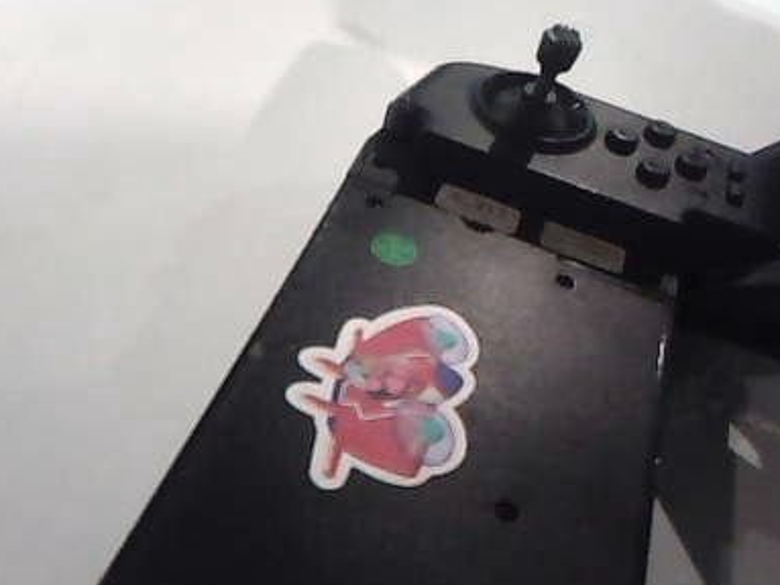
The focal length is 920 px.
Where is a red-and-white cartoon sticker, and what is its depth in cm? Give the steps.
Pixel: (396, 374)
Opposite edges: (288, 399), (469, 394)
Span in pixels = √((469 − 288)² + (399 − 394)²) = 181 px
Actual span ≈ 3.5 cm
Depth = focal length × actual span ÷ span in pixels = 920 × 3.5 ÷ 181 = 17.8 cm
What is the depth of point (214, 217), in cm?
23.0
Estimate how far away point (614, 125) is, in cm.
22.7
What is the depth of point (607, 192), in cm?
21.2
